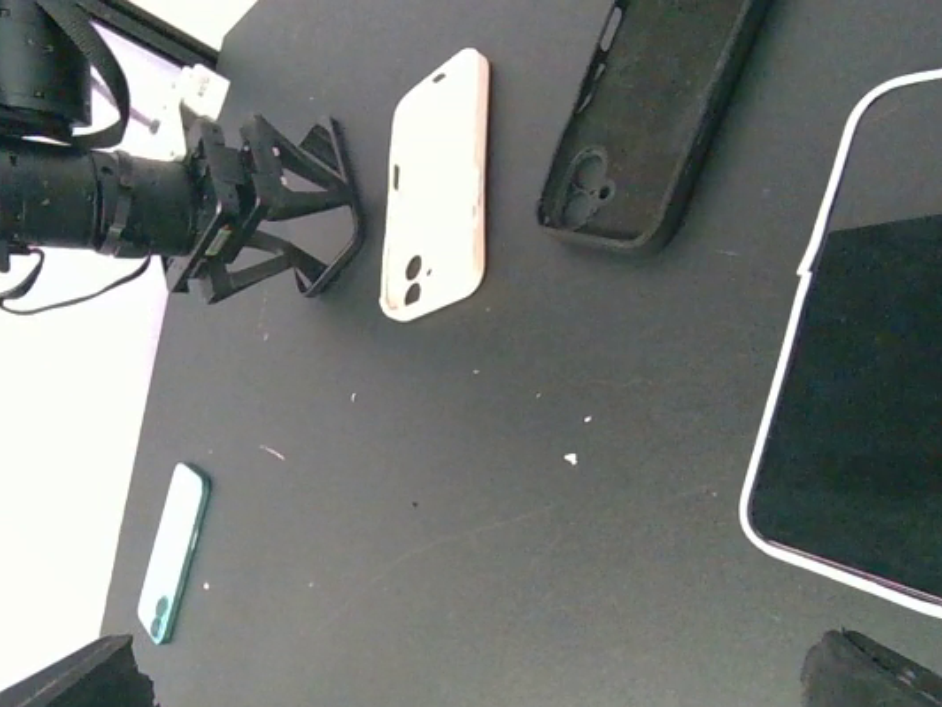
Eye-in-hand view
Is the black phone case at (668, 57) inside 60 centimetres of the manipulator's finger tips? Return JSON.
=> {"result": true}
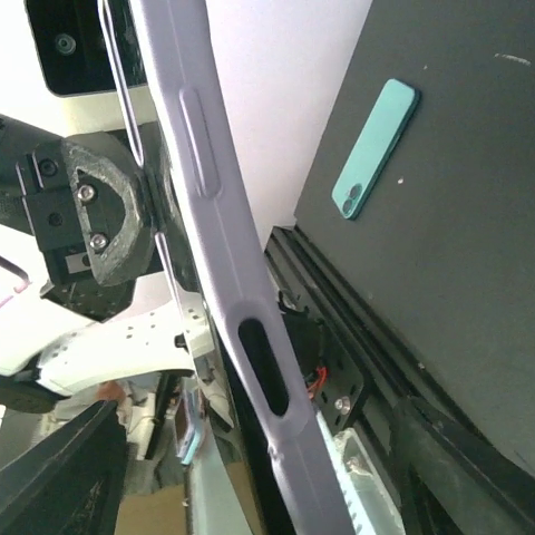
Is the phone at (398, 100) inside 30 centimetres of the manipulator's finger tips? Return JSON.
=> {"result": false}
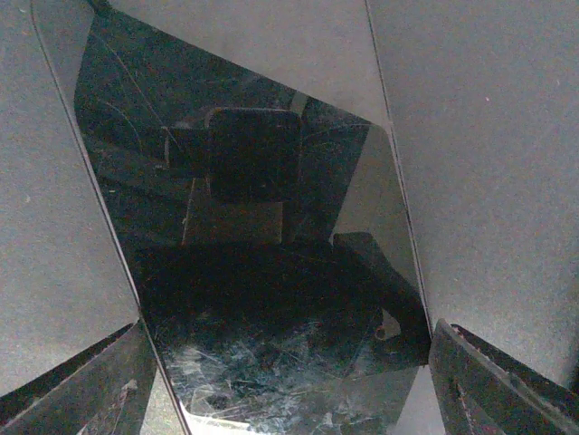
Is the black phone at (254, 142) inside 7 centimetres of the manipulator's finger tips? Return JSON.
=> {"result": true}
